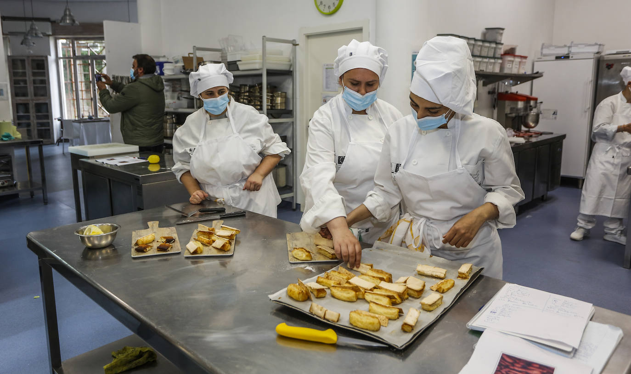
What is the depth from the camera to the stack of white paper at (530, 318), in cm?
108.6
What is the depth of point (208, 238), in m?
1.628
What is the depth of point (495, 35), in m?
5.438
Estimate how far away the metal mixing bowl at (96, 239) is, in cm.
168.8
